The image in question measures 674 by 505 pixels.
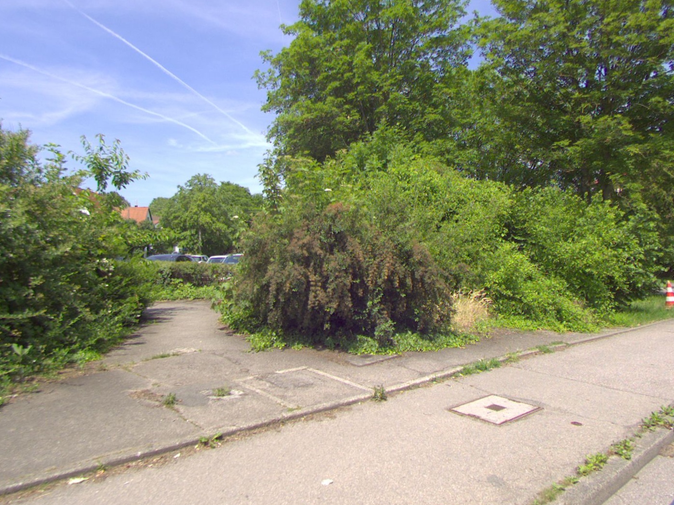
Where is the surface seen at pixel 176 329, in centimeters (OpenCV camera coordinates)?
(-271, 125, 798)

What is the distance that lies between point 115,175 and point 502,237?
29.4 ft

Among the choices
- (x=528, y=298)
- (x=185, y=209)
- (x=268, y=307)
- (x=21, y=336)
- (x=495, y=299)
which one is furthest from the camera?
(x=185, y=209)

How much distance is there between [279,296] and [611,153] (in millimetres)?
18469

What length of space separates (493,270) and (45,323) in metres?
8.26

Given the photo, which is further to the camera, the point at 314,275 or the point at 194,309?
the point at 194,309

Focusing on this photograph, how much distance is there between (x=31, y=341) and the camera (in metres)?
5.24

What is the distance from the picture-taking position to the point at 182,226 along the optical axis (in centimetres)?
7309

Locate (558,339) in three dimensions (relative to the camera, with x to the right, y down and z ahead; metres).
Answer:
(3.34, 1.27, 7.47)

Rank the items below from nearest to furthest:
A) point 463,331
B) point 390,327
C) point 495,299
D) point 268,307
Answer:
point 268,307
point 390,327
point 463,331
point 495,299

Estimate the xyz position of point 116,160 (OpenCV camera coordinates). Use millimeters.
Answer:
(-4695, -1892, 10011)

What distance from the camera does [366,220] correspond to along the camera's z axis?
24.1 ft

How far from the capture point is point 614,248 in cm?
983

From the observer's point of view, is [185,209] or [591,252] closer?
[591,252]

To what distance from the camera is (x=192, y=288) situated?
49.4ft

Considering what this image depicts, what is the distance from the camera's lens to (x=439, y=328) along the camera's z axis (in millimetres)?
7270

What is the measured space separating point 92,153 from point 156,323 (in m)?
3.91

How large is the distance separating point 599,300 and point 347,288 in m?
6.59

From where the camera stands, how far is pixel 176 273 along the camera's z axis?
604 inches

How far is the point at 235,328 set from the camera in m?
7.59

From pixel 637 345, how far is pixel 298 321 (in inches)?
205

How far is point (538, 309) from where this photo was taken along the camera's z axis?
8960 millimetres

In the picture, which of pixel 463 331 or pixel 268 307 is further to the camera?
pixel 463 331
